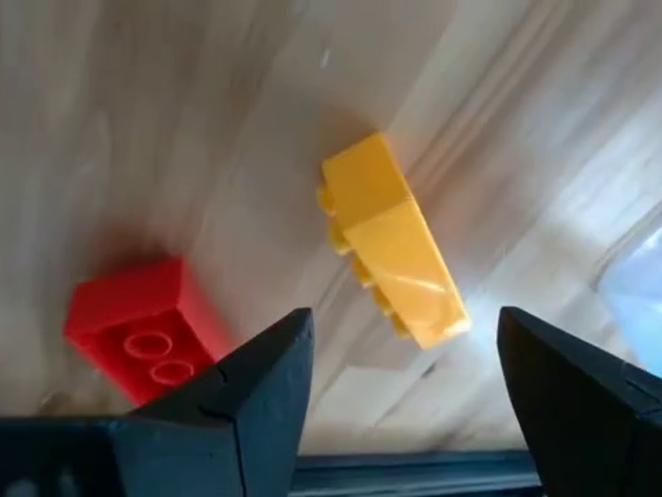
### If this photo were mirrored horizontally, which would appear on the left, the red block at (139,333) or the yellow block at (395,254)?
The yellow block.

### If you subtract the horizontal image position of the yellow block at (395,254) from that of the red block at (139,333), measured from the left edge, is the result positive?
No.

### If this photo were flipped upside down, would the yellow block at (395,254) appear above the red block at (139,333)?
No.

